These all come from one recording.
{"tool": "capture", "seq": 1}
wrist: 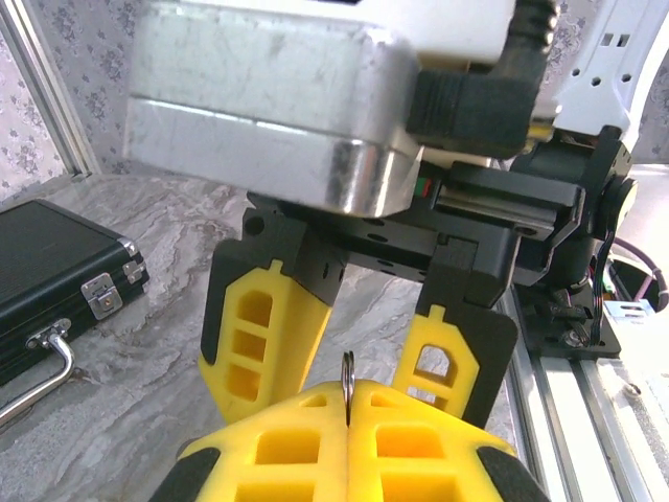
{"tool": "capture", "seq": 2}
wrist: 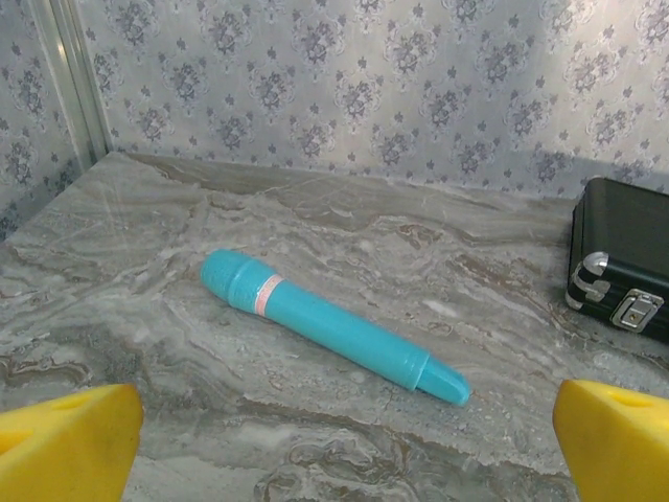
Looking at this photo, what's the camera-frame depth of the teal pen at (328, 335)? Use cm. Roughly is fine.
Approximately 32 centimeters.
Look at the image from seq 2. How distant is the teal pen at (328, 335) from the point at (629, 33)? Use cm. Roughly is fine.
Approximately 52 centimeters.
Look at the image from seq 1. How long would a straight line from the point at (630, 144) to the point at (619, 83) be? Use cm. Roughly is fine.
Approximately 5 centimeters.
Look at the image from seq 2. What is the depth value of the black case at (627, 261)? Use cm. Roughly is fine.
Approximately 36 centimeters.
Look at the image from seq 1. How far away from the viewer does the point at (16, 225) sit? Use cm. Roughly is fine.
Approximately 43 centimeters.
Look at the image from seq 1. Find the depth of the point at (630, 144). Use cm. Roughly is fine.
Approximately 30 centimeters.
